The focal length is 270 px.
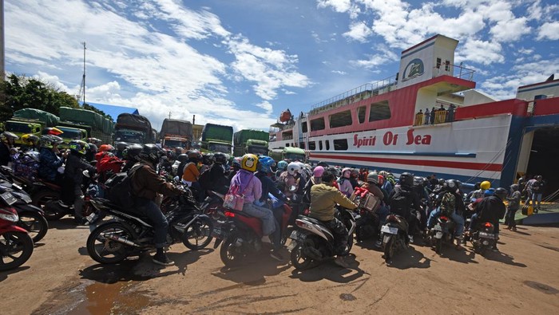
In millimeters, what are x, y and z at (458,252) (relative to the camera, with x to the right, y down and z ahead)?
(3706, 1965, 5559)

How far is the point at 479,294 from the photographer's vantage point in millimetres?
3494

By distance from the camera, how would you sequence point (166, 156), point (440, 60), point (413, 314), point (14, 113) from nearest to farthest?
point (413, 314)
point (166, 156)
point (440, 60)
point (14, 113)

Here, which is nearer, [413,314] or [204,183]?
[413,314]

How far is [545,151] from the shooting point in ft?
42.7

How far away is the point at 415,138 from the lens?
1407cm

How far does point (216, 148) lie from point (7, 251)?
13899mm

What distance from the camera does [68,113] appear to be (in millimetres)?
16375

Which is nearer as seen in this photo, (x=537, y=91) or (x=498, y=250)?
(x=498, y=250)

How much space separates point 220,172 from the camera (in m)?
5.27

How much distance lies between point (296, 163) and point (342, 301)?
11.5ft

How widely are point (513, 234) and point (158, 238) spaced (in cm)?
966

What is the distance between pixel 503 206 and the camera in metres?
5.41

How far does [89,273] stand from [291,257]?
2660 millimetres

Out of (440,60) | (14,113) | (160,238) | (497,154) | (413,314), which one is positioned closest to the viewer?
(413,314)

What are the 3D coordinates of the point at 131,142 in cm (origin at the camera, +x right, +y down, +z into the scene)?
(-788, -81, 1430)

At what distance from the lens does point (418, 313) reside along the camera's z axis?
2.90 m

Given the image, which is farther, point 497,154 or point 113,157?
point 497,154

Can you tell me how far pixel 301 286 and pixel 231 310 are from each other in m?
1.02

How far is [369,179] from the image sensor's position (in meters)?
5.28

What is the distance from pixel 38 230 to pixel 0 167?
181 cm

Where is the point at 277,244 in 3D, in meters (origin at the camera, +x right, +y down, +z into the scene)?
(-0.03, 1.45, 4.46)

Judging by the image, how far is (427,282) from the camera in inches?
149
